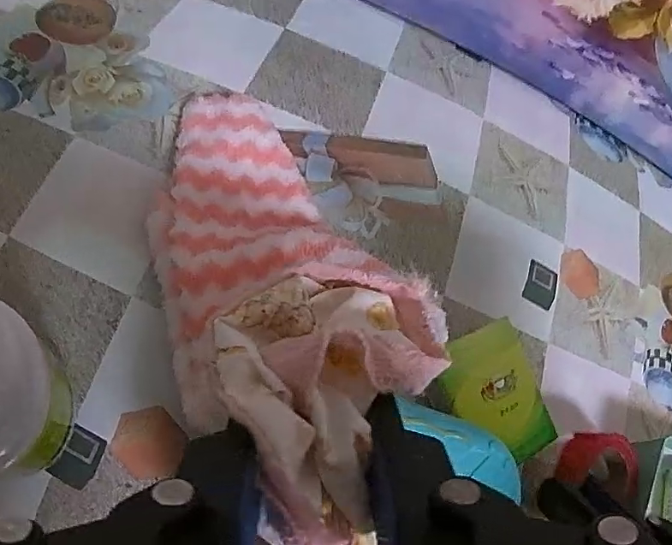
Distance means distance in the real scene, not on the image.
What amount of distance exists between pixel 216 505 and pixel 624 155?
0.376 meters

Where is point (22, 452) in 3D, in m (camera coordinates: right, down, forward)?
(-0.092, 0.054, 0.130)

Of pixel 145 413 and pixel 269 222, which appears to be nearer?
pixel 145 413

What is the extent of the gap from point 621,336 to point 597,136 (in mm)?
151

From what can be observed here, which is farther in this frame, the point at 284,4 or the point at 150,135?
the point at 284,4

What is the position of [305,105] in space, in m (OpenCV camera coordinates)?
(-0.016, -0.090, 0.274)

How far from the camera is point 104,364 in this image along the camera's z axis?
7.87 inches

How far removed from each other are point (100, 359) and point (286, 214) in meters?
0.104

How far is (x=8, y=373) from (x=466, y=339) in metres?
0.180

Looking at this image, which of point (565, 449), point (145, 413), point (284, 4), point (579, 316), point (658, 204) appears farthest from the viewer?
point (658, 204)

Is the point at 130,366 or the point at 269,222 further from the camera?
the point at 269,222

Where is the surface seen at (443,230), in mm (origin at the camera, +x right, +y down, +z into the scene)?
(56, -22, 270)

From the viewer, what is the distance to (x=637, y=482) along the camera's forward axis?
22.5 cm

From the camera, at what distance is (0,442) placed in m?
0.117

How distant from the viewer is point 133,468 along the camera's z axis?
18.9 centimetres

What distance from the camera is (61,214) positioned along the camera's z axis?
0.708ft

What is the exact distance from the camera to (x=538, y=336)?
0.864ft

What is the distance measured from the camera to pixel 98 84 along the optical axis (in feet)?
0.803

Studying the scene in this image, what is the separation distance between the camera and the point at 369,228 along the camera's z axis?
0.845 feet

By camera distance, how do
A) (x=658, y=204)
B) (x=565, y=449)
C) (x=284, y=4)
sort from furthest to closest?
(x=658, y=204)
(x=284, y=4)
(x=565, y=449)

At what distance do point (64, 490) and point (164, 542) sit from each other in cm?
14.5

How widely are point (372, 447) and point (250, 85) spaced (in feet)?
0.743

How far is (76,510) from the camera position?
0.176 meters
